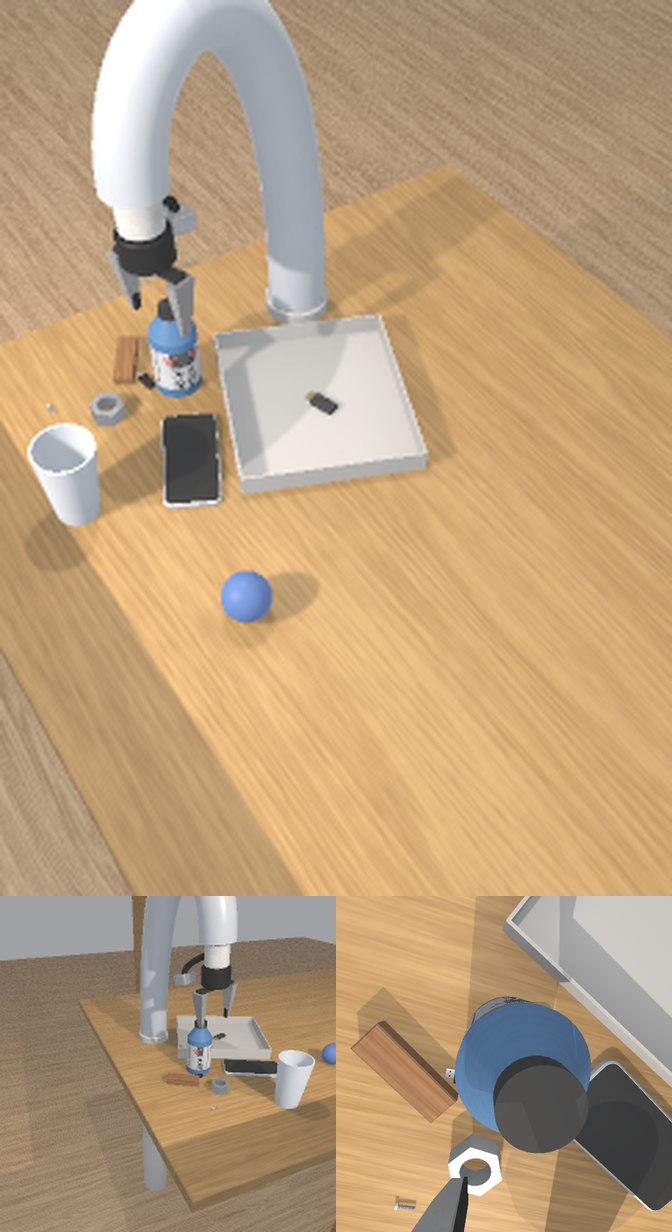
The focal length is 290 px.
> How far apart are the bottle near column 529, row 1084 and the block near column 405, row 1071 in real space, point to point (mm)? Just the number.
139
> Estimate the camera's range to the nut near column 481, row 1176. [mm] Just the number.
240
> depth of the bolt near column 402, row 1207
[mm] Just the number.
249
